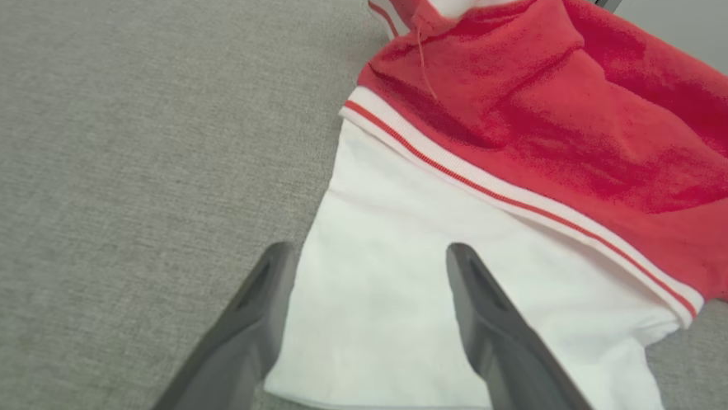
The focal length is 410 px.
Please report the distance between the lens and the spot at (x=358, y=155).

Around 18.5 centimetres.

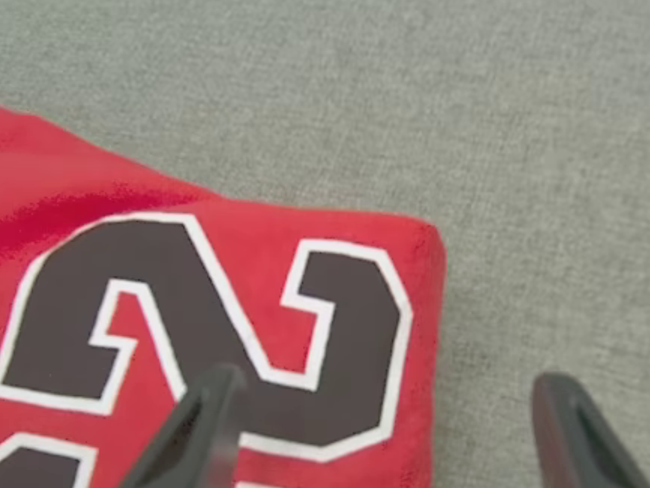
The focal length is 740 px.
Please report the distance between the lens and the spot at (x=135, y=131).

Around 23.3 centimetres.

